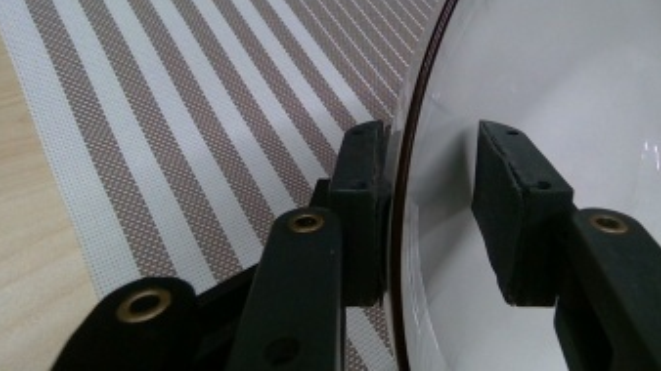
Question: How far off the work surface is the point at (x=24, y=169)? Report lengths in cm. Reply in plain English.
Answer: Its height is 0.0 cm.

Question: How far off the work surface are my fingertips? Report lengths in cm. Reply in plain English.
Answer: I'd estimate 10.1 cm.

